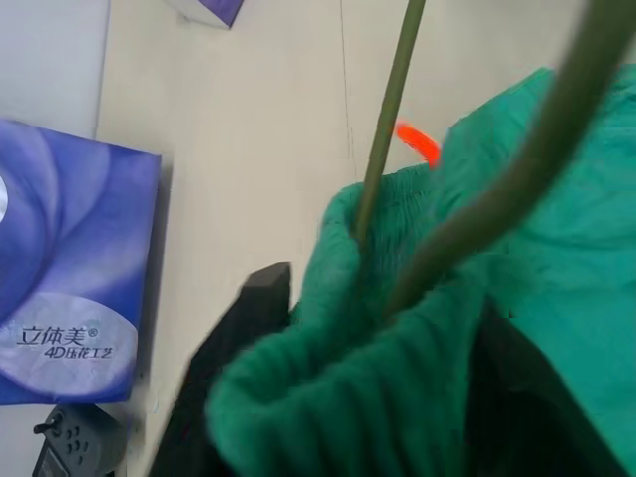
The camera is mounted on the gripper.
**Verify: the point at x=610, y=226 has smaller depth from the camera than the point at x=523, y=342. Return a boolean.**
False

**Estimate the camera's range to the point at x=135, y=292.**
Approximately 35.0 cm.

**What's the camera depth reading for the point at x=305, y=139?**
Approximately 31.2 cm.

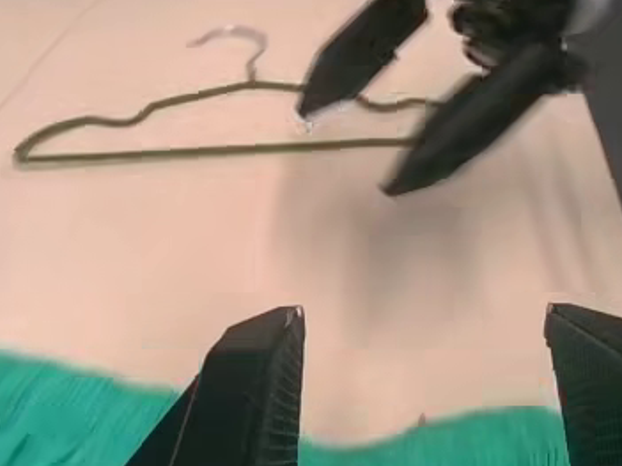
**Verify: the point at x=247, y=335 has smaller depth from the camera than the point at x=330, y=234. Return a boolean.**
True

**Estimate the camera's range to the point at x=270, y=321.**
Approximately 9.5 cm.

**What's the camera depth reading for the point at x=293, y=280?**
Approximately 31.8 cm.

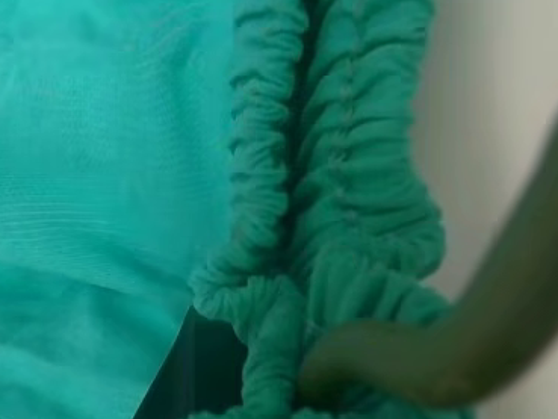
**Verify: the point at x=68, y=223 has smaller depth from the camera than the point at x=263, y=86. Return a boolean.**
False

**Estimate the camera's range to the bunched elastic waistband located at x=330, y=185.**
Approximately 7.6 cm.

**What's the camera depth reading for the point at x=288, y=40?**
Approximately 7.6 cm.

